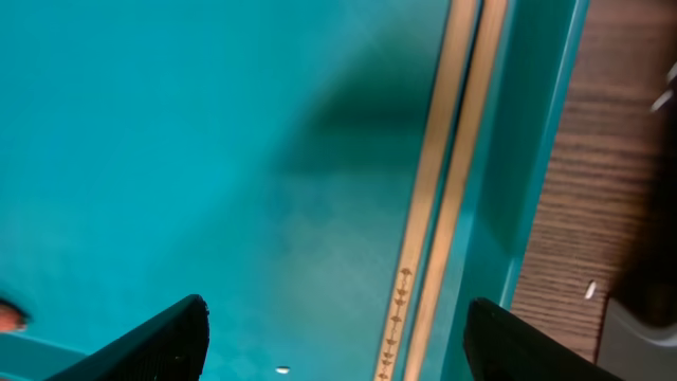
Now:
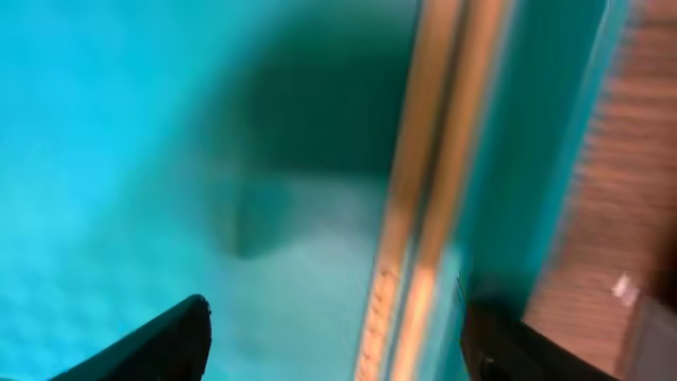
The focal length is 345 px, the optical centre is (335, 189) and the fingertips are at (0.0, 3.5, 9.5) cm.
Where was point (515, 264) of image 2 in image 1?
[502, 263]
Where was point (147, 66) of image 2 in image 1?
[238, 109]
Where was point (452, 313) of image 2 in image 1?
[458, 305]
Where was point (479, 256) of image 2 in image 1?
[478, 256]
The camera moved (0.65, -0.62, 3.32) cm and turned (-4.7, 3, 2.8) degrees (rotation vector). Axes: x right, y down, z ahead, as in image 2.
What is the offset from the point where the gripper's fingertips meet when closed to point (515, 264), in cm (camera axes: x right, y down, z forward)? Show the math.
In image 1: (502, 263)
Lens distortion: small
Corrected for the turn = (502, 263) rotated by (4.7, -3, -2.8) degrees = (481, 225)
Parallax in y = 225 − 264 = -39 px
Pixels from centre = 225 − 189 = 36 px
Depth = (focal length × move down − pixels from centre × move ahead) / parallax = (345 × (-0.62) − 36 × 3.32) / (-39) = (-213.9 − 119.52) / (-39) = -333.42 / (-39) = 8.5 cm
Right of the camera = (x − centre x) × depth / focal length = (515 − 335) × 8.5 / 345 = 4.4 cm
Down from the camera = (y − centre y) × depth / focal length = (264 − 189) × 8.5 / 345 = 1.8 cm
Offset = (right, down, depth) − fingertips = (4.4, 1.8, 8.5) − (0.0, 3.5, 9.5) = (4.4, -1.7, -1.0) cm
If I closed now, would that point be between the fingertips? no
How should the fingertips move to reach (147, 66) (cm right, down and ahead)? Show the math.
In image 1: (238, 109)
Lens distortion: small
Corrected for the turn = (238, 109) rotated by (4.7, -3, -2.8) degrees = (211, 82)
Parallax in x = 211 − 147 = 64 px
Pixels from centre = 211 − 335 = -124 px
Depth = (focal length × move right − pixels from centre × move ahead) / parallax = (345 × 0.65 − (-124) × 3.32) / 64 = (224.25 − (-411.68)) / 64 = 635.93 / 64 = 9.9 cm
Right of the camera = (x − centre x) × depth / focal length = (147 − 335) × 9.9 / 345 = -5.4 cm
Down from the camera = (y − centre y) × depth / focal length = (66 − 189) × 9.9 / 345 = -3.5 cm
Offset = (right, down, depth) − fingertips = (-5.4, -3.5, 9.9) − (0.0, 3.5, 9.5) = (-5.4, -7.0, 0.4) cm
If I closed now, would that point be between the fingertips? no
